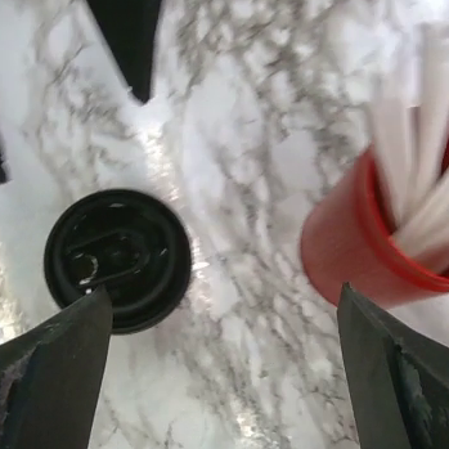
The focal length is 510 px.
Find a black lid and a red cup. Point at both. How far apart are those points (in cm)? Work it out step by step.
Black lid: at (119, 241), depth: about 29.6 cm
Red cup: at (348, 247), depth: about 31.4 cm
Offset in the image plane: about 13.8 cm
Depth offset = 31.4 - 29.6 = 1.8 cm
Total distance = sqrt(offset in the image plane^2 + depth offset^2) = sqrt(13.8^2 + 1.8^2) = 13.9 cm
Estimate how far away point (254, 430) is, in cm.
37.9
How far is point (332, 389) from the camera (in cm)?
39.4
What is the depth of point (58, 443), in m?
0.11
